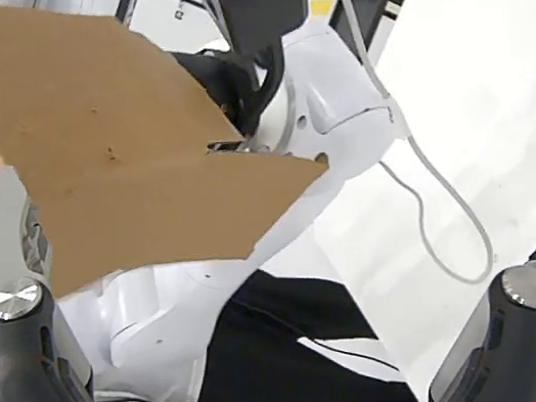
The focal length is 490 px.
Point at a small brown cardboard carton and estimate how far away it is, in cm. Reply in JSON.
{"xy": [105, 131], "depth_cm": 16.8}
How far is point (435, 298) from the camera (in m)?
0.500
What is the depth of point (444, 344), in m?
0.468
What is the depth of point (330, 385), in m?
0.886
